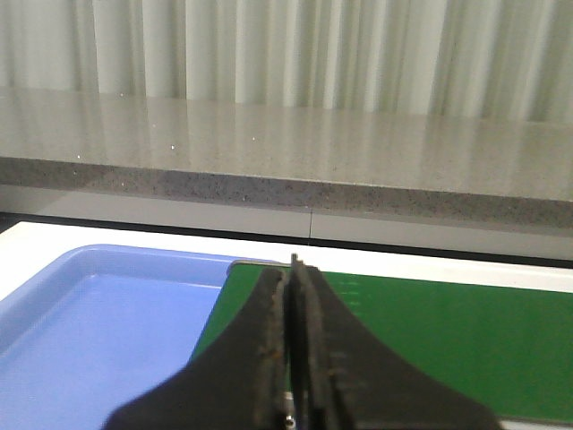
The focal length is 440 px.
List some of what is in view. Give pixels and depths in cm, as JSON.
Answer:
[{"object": "green belt", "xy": [430, 336], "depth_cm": 33.1}, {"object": "pale blue tray", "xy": [99, 332], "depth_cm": 41.7}]

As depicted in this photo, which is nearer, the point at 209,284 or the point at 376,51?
the point at 209,284

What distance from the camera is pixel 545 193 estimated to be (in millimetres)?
565

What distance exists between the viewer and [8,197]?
0.622m

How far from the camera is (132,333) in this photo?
0.418 meters

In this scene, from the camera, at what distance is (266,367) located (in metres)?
0.069

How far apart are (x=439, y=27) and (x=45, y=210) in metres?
0.869

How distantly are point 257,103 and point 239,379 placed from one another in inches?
42.91

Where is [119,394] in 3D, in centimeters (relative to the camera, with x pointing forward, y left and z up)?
(35.0, 13.2, -15.7)

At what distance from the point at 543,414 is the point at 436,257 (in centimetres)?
32.4

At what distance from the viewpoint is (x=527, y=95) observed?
3.374ft

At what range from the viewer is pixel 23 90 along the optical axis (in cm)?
112.2

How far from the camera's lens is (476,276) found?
542 mm

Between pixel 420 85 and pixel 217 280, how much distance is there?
762mm

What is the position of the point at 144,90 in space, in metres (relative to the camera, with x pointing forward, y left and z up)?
(1.138, 0.368, 0.271)

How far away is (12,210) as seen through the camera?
24.82 inches

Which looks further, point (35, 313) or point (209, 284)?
point (209, 284)

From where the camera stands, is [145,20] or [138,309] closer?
[138,309]
